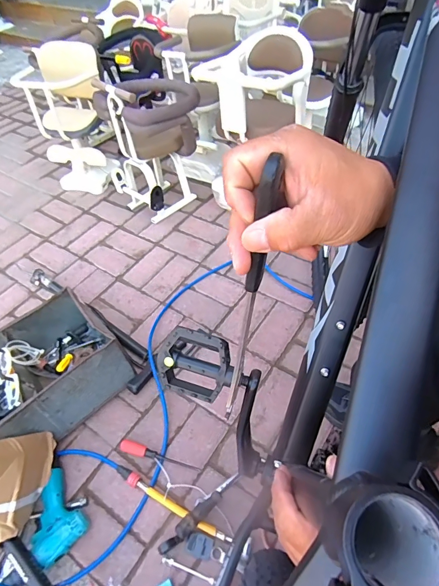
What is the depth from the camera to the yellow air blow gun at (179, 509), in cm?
79.8
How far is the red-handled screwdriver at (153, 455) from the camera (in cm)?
87.3
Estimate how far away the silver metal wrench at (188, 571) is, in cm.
73.1
